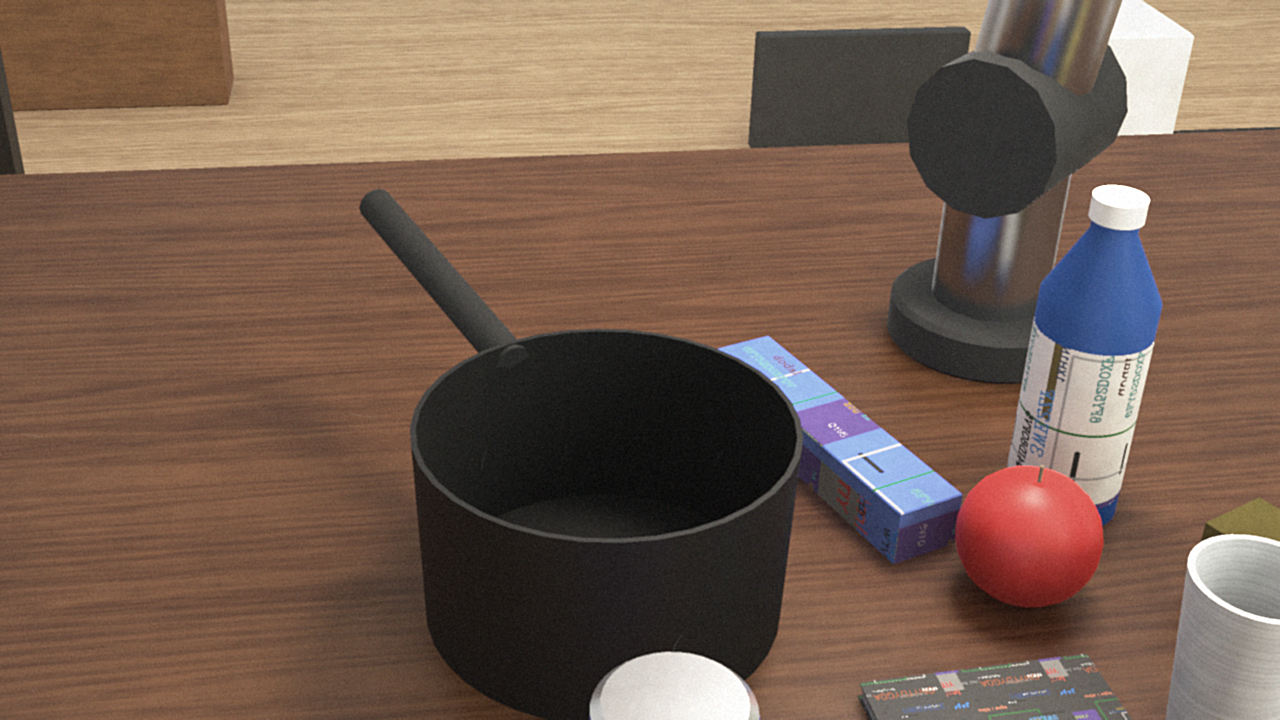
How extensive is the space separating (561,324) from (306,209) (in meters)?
0.290

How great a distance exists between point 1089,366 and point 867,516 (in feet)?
0.496

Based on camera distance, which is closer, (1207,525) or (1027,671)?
(1027,671)

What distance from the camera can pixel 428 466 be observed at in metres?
0.797

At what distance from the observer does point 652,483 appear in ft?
2.935

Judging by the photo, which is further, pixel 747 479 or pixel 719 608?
pixel 747 479

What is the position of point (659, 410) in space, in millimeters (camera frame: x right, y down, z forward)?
(11, 29, 869)

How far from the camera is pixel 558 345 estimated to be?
33.42 inches

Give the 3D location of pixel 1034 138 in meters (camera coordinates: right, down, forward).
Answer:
(0.248, -0.139, 0.943)

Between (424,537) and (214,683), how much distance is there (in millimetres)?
131

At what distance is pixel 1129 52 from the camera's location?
79.88 inches

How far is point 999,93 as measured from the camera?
94.6 cm

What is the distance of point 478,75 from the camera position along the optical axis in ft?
11.171

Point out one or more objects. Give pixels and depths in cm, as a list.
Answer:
- box [860, 462]: 88.3 cm

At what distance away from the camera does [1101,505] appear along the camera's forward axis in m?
0.886

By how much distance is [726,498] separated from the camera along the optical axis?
0.868 m

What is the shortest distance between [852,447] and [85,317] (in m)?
0.565

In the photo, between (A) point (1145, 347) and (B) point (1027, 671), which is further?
(A) point (1145, 347)
